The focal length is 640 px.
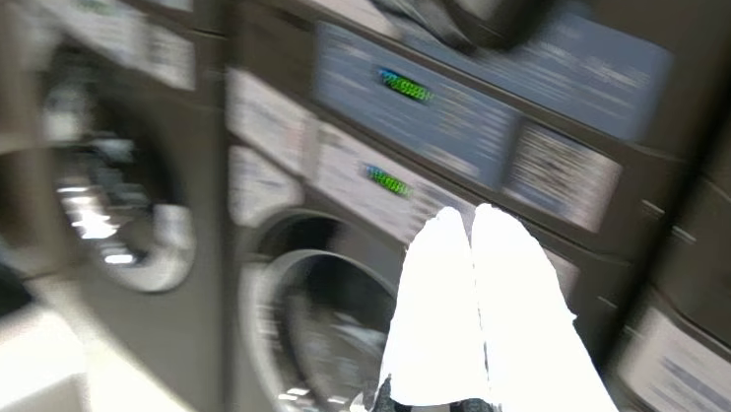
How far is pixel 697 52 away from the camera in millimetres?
555

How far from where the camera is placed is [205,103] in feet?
3.559

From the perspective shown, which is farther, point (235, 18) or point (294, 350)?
point (294, 350)

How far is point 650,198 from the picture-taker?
0.634m

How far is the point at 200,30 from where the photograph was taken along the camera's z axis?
40.73 inches

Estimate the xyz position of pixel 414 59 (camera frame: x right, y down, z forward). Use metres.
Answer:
(0.056, -0.163, 0.732)

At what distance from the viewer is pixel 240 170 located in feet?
3.418

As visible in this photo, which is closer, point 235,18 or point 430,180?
point 430,180

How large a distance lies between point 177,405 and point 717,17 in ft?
4.812

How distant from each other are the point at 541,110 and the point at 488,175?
103 millimetres

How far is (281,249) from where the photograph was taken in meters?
1.053

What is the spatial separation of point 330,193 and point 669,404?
20.01 inches

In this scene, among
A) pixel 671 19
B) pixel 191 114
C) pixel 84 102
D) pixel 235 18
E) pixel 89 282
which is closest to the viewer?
pixel 671 19

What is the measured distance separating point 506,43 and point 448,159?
156 mm

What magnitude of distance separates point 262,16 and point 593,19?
456 mm

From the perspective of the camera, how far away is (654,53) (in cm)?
56.9

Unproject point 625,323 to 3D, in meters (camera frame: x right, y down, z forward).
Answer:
(0.293, 0.133, 0.696)

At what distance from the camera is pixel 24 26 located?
1.355 metres

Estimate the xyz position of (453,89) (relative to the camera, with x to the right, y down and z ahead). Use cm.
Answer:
(9.8, -12.8, 71.2)

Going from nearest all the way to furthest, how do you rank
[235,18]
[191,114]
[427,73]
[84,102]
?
[427,73]
[235,18]
[191,114]
[84,102]

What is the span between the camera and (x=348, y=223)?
0.908m

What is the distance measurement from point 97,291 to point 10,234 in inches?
17.74
